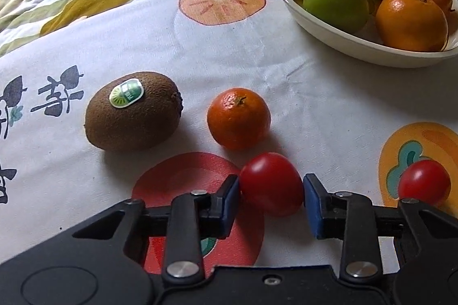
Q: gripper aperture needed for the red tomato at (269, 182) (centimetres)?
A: That'd be about 3.5 centimetres.
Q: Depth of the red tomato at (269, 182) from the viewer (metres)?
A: 0.140 metres.
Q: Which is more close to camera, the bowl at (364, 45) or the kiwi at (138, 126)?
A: Pretty sure it's the kiwi.
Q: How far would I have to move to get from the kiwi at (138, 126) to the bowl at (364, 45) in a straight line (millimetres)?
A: Approximately 151 millimetres.
